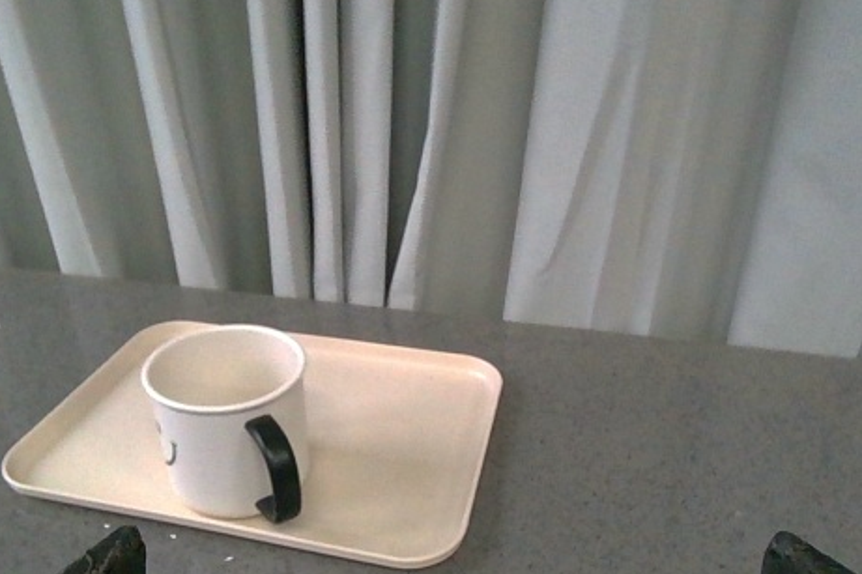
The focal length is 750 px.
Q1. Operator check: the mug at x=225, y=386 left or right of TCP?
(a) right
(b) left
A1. b

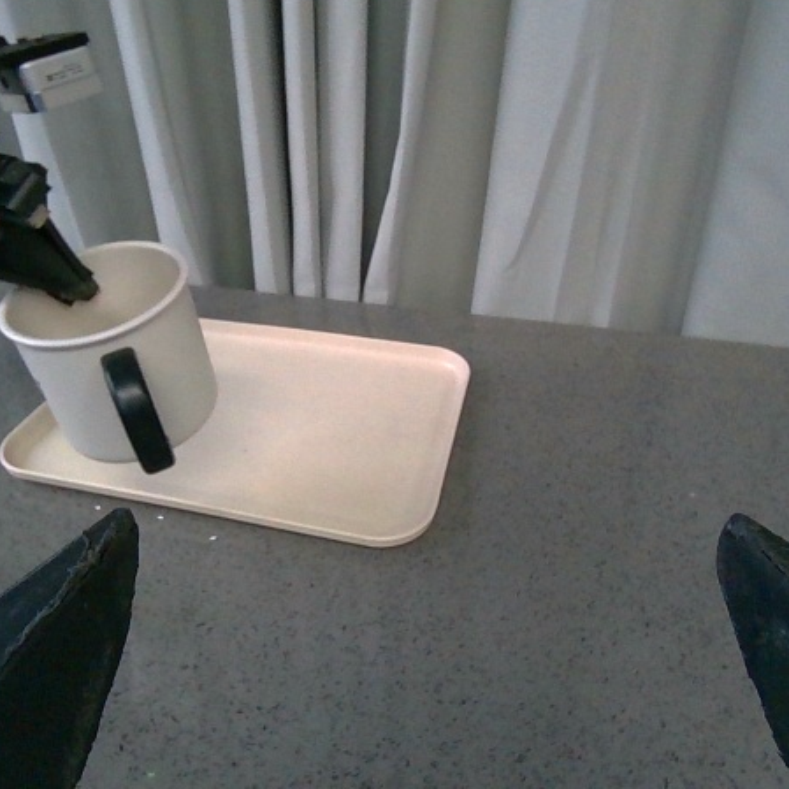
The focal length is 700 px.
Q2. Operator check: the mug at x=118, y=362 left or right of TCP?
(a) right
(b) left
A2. b

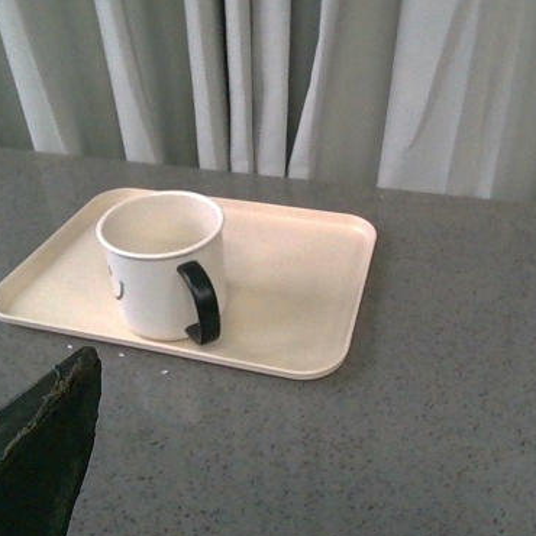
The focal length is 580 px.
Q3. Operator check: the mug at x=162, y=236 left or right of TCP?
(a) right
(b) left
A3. b

